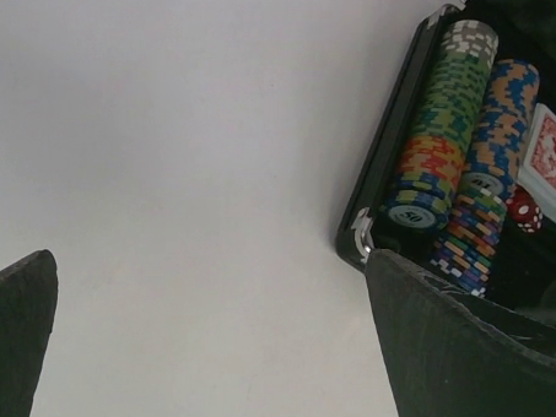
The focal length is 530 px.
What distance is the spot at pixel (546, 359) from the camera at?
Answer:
approximately 0.077 m
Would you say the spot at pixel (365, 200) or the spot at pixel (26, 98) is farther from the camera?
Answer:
the spot at pixel (365, 200)
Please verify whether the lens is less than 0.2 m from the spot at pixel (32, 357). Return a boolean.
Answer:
true
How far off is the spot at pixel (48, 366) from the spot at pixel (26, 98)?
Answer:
approximately 0.131 m
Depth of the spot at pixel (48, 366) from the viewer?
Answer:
approximately 0.231 m
